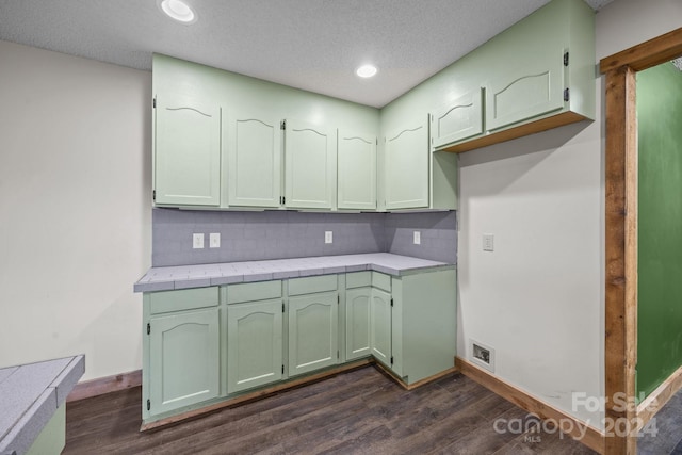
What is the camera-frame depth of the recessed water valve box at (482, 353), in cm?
216.4
